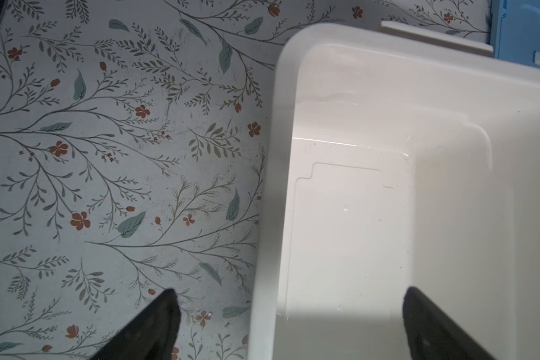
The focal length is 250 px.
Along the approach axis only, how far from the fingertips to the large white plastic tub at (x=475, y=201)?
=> 14.6cm
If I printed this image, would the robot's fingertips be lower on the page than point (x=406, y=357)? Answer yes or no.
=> No
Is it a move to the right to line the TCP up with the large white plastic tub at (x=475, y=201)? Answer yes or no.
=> Yes
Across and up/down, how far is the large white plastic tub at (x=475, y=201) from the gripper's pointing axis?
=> 19.4cm right, then 5.9cm down
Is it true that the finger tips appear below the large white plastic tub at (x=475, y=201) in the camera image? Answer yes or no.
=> Yes
